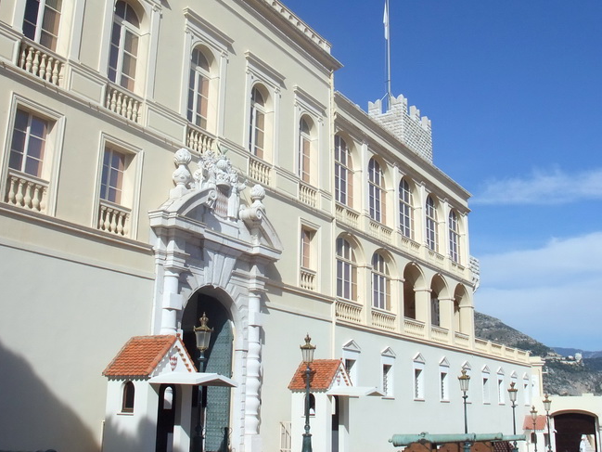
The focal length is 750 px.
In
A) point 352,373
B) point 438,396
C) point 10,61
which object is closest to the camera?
point 10,61

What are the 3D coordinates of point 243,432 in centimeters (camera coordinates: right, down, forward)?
(-150, 537, 2006)

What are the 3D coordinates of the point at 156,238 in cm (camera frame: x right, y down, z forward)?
(-345, 30, 1805)

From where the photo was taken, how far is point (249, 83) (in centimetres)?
2267

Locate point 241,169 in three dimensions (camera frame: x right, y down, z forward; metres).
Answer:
(-1.70, -1.63, 21.61)

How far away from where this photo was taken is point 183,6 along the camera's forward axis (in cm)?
2024

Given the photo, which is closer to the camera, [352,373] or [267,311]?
[267,311]

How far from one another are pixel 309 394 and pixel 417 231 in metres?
15.2

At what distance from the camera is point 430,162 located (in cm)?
3592

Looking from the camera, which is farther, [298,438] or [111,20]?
[298,438]

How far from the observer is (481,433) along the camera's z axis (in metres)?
32.3

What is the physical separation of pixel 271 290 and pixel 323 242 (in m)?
4.15

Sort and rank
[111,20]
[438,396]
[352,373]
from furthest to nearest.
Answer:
[438,396], [352,373], [111,20]

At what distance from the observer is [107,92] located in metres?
17.3

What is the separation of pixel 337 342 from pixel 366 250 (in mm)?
4703

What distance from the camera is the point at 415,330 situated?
32.2 meters

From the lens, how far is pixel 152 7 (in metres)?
19.1

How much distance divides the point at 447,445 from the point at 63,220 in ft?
58.1

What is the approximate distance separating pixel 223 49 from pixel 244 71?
1191mm

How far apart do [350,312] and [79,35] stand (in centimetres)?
1415

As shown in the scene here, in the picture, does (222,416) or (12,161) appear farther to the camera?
(222,416)

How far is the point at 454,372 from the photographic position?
3506 centimetres

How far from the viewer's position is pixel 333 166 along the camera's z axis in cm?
2700
